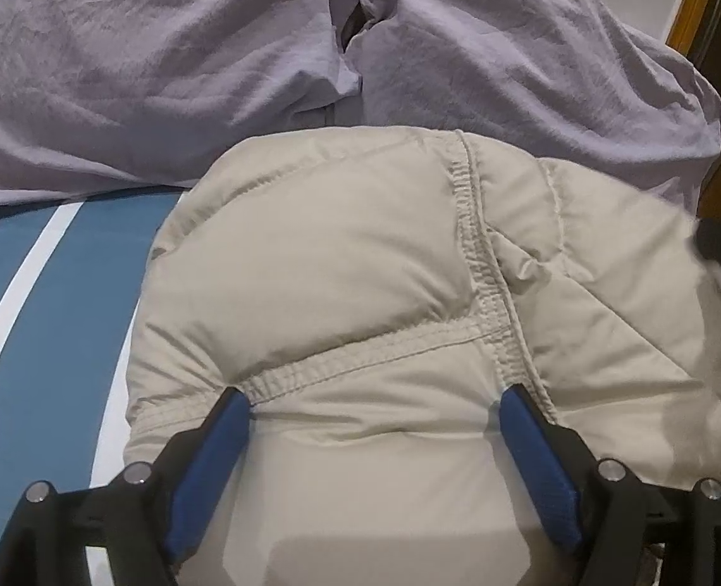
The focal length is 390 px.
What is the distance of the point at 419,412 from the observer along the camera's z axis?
10.8 centimetres

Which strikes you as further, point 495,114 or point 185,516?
point 495,114

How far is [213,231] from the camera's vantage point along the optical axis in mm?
139

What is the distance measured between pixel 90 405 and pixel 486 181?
24.1 cm

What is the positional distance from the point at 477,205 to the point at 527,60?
272 millimetres

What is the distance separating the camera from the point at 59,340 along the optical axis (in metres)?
0.206

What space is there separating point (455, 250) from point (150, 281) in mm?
118

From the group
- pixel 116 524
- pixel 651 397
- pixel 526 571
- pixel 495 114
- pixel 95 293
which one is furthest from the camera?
pixel 495 114

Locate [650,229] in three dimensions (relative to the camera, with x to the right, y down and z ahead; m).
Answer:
(0.118, -0.026, 0.125)

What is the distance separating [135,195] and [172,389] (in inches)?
11.22

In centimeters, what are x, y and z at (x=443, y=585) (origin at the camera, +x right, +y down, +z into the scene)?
(2.0, 7.5, 7.7)

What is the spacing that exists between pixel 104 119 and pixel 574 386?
0.375 meters

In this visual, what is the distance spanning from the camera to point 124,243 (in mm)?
278

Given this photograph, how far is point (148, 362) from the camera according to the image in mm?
123

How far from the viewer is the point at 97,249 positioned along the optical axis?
0.268 meters

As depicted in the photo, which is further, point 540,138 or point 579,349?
point 540,138

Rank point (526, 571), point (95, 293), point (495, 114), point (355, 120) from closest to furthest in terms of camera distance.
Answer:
point (526, 571) → point (95, 293) → point (495, 114) → point (355, 120)

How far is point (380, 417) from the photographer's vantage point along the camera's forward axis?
10.8 centimetres

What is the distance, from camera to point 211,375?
0.393ft

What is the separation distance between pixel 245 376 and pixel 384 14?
0.346 metres

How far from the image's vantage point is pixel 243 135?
323 millimetres

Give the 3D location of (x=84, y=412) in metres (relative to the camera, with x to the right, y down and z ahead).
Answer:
(-0.165, 0.070, 0.180)
